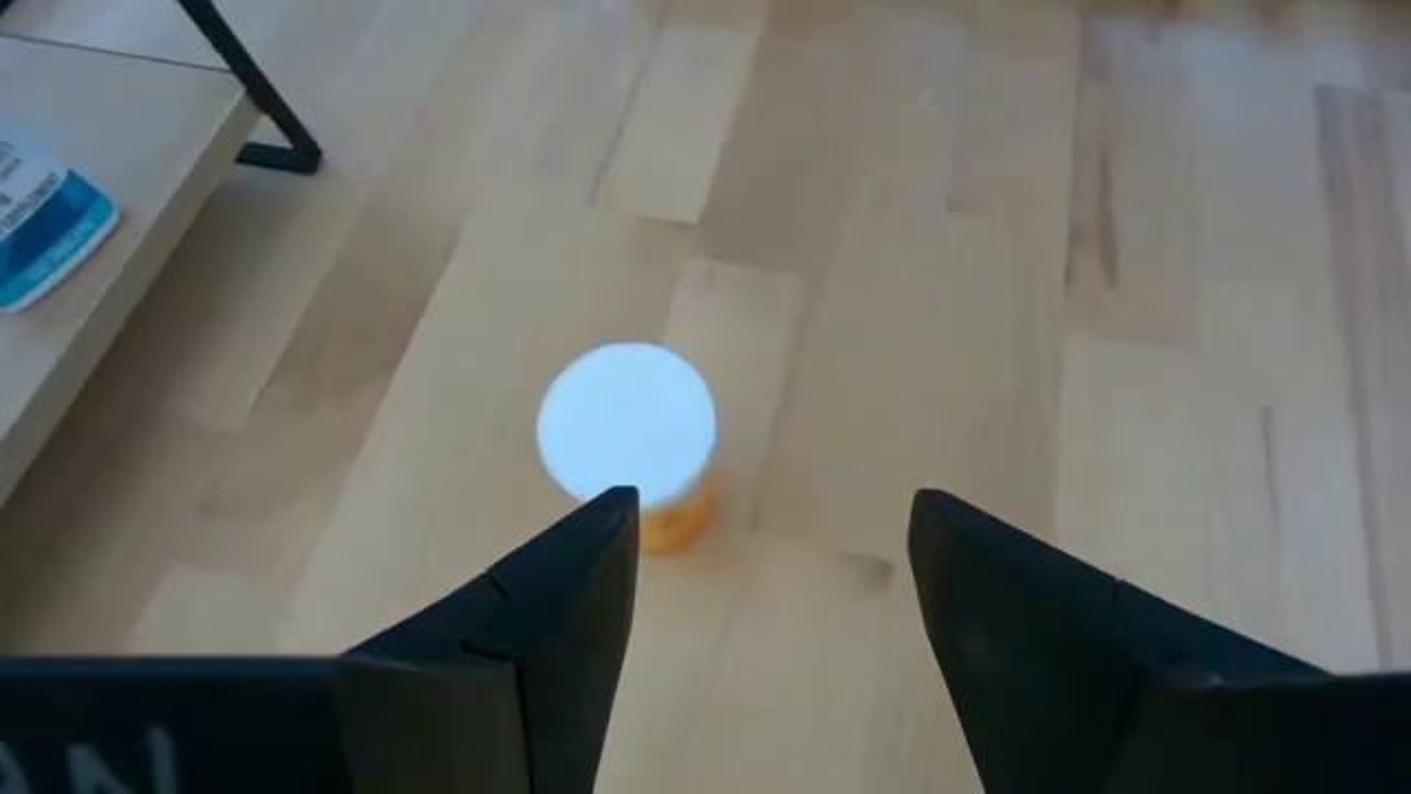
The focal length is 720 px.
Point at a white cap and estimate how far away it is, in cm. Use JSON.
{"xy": [629, 406], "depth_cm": 18.0}
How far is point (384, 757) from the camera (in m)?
0.040
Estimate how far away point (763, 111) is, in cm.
30.9
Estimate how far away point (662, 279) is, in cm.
27.5
